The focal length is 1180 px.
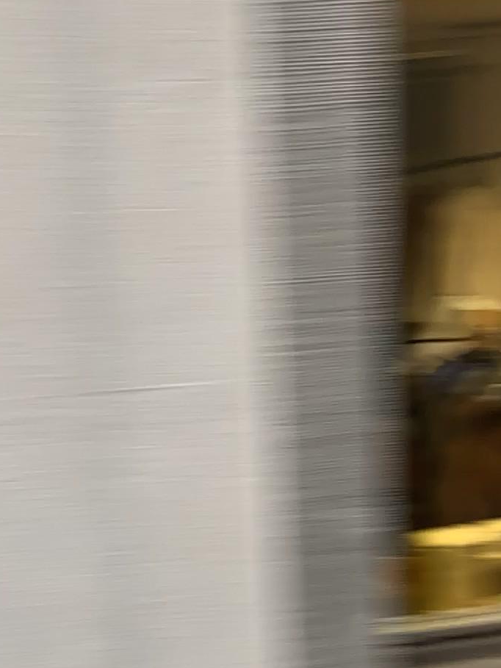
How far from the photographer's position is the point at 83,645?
145 centimetres

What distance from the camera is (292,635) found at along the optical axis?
154 cm

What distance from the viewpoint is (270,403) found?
1489 mm

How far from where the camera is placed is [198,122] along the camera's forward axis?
1.42 metres

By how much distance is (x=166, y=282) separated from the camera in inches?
56.2

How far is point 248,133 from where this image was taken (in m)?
1.44

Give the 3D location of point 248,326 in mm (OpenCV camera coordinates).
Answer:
(-2, -9, 1464)

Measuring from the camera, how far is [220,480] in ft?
4.85

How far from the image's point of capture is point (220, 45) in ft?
4.65

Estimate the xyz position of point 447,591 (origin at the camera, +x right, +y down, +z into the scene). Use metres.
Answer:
(0.30, 0.40, 1.80)

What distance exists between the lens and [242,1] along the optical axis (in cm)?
142
